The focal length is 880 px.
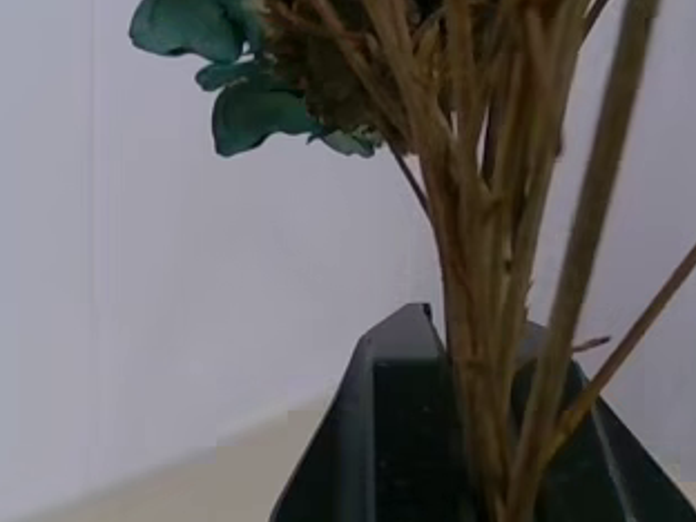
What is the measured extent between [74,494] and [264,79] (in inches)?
24.10

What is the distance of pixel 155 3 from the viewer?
0.347 ft

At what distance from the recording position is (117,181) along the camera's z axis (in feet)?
2.033

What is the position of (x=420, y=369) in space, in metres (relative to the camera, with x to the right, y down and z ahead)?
(0.006, 0.010, 0.077)

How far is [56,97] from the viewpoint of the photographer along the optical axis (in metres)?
0.572

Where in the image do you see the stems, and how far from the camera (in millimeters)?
[536, 157], 70 millimeters

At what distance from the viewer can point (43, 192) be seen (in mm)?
579

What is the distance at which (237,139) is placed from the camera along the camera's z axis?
0.360 feet

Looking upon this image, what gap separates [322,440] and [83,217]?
0.564m

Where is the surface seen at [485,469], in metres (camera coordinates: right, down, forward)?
(0.010, 0.016, 0.067)

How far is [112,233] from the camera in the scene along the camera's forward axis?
2.057 feet

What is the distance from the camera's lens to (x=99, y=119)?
59.9cm

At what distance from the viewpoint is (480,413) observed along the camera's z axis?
68 millimetres
